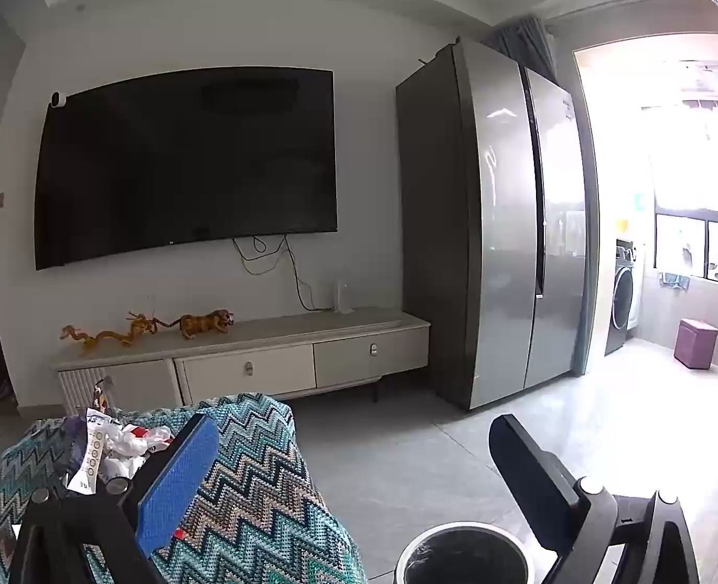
distance between the surface at (325, 550) and the surface at (407, 186) (centimetres):
169.3
farther target (the surface at (397, 114), the surface at (181, 507)):
surface at (397, 114)
distance camera to the surface at (325, 550) (centimetres):
26.1
depth reading for the surface at (290, 453) (centimetres):
44.2
